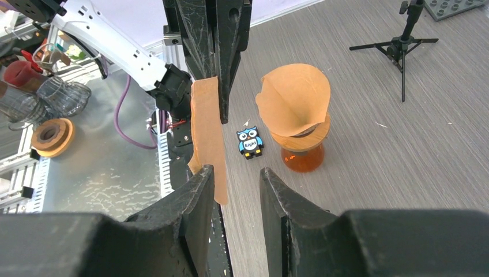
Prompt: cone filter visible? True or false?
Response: true

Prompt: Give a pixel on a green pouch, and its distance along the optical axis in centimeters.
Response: not in view

